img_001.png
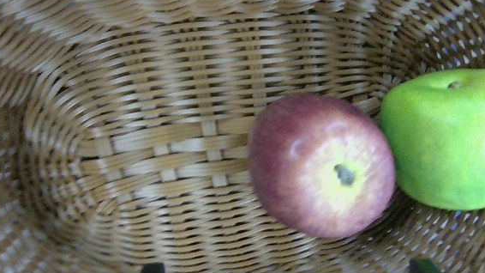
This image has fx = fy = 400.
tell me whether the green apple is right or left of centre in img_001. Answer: right
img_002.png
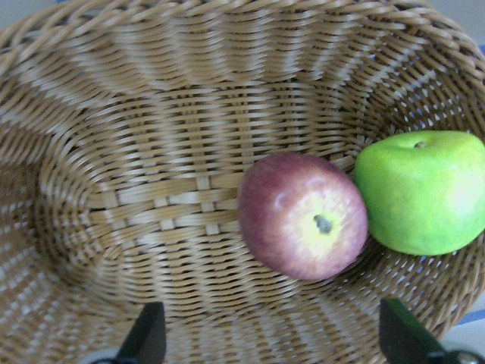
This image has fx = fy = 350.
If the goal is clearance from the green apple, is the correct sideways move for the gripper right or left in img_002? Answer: left
